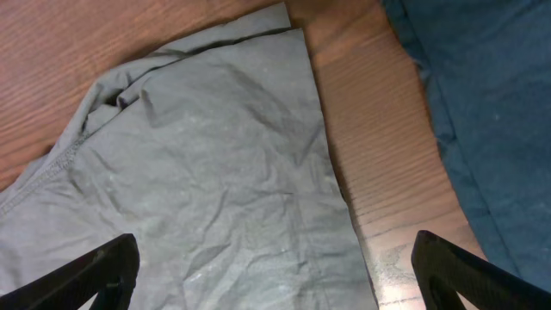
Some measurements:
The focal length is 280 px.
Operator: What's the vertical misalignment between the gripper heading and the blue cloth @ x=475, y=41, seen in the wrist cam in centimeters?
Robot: up by 6.1
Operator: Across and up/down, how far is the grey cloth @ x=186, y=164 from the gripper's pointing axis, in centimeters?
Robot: left by 8.8, down by 5.5
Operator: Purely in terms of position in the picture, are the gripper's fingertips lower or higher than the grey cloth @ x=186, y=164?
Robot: lower
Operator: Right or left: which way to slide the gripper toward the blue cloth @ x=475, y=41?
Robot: right
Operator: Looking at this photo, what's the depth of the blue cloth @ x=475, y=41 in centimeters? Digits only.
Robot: 21.3
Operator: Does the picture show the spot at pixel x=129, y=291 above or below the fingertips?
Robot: below
